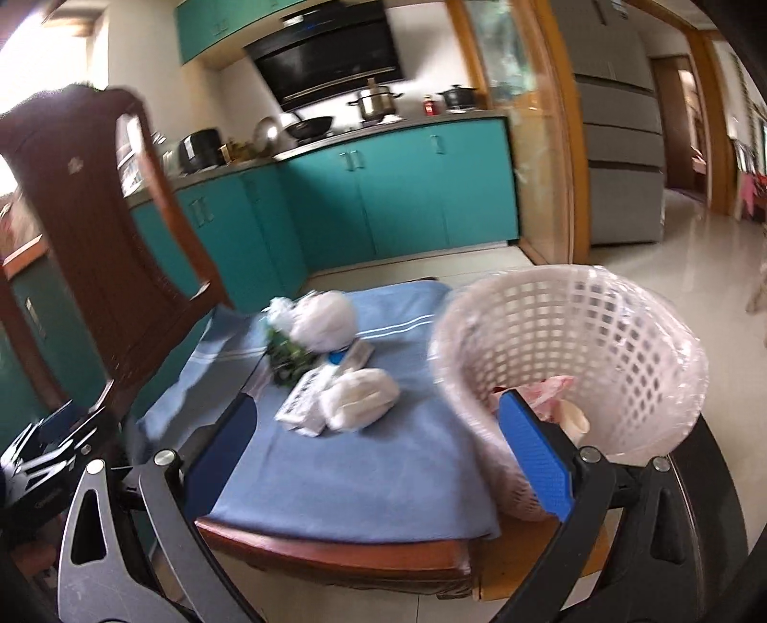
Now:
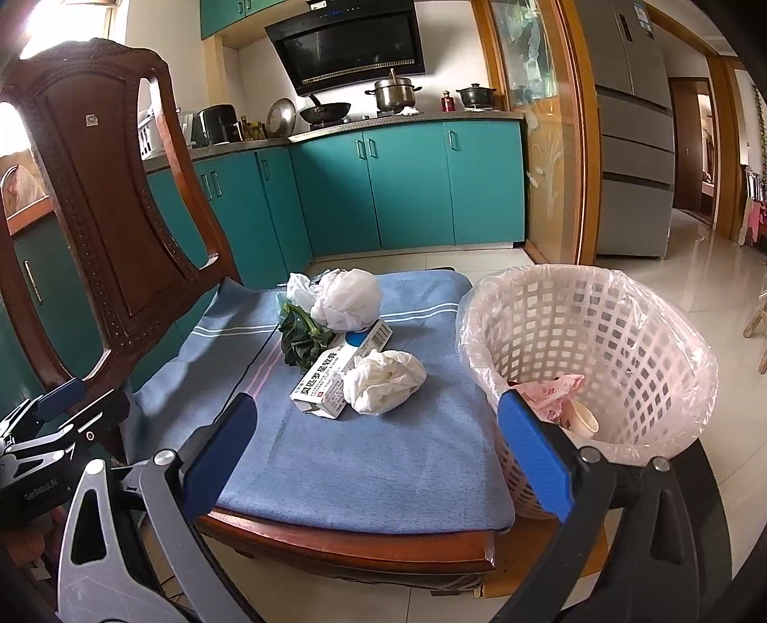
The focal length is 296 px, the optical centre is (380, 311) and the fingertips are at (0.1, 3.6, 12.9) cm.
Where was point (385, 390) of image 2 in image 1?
[359, 407]
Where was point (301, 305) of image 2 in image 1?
[283, 329]
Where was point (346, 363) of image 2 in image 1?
[326, 383]
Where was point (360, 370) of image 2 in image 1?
[334, 390]
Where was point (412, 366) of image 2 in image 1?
[384, 383]
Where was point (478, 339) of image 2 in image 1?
[446, 353]
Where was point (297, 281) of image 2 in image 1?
[280, 305]
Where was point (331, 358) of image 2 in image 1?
[312, 378]
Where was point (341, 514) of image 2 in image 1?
[320, 524]
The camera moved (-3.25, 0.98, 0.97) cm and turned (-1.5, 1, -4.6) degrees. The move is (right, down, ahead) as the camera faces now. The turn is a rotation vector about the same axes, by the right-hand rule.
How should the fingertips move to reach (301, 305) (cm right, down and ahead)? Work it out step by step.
Same point in image 1: (283, 329)
Lens distortion: too large to triangulate
Depth ≈ 31.7 cm
Right of the camera = (x - centre x) · depth / focal length = (301 - 380) · 31.7 / 296 = -8.5 cm
Down from the camera = (y - centre y) · depth / focal length = (305 - 311) · 31.7 / 296 = -0.6 cm
Offset = (right, down, depth) - fingertips = (-8.5, -0.6, 31.7) - (0.1, 3.6, 12.9) = (-8.6, -4.2, 18.8) cm
Between the fingers? no
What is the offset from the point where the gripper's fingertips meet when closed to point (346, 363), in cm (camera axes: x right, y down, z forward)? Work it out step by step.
Same point in image 1: (326, 383)
Lens distortion: too large to triangulate
Depth ≈ 27.7 cm
Right of the camera = (x - centre x) · depth / focal length = (346 - 380) · 27.7 / 296 = -3.2 cm
Down from the camera = (y - centre y) · depth / focal length = (363 - 311) · 27.7 / 296 = 4.9 cm
Offset = (right, down, depth) - fingertips = (-3.2, 4.9, 27.7) - (0.1, 3.6, 12.9) = (-3.3, 1.3, 14.8) cm
Between the fingers? no
